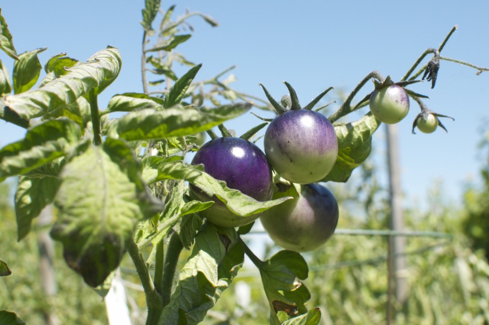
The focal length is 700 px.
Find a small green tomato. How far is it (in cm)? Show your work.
Pixel: (389, 104)
Opposite edges: (370, 109), (409, 99)
Apparent size = sqrt((409 - 370)**2 + (109 - 99)**2) = 40 px
Actual size ~ 2.2 cm
Depth = focal length * actual size / apparent size = 700 * 2.2 / 40 = 38.5 cm
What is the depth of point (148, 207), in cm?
27.4
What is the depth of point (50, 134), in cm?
29.7
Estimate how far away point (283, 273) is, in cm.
41.7
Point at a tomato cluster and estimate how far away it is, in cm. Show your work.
Pixel: (290, 161)
Opposite edges: (196, 154), (331, 193)
Apparent size = sqrt((331 - 196)**2 + (193 - 154)**2) = 141 px
Actual size ~ 7.6 cm
Depth = focal length * actual size / apparent size = 700 * 7.6 / 141 = 37.7 cm
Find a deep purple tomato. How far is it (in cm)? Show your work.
Pixel: (235, 176)
Opposite edges: (232, 226), (234, 137)
Apparent size = sqrt((234 - 232)**2 + (226 - 137)**2) = 89 px
Actual size ~ 4.7 cm
Depth = focal length * actual size / apparent size = 700 * 4.7 / 89 = 37.0 cm
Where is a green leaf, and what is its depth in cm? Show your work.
Pixel: (100, 208)
Opposite edges: (86, 282), (114, 139)
Apparent size = sqrt((114 - 86)**2 + (282 - 139)**2) = 146 px
Actual size ~ 5.6 cm
Depth = focal length * actual size / apparent size = 700 * 5.6 / 146 = 26.8 cm
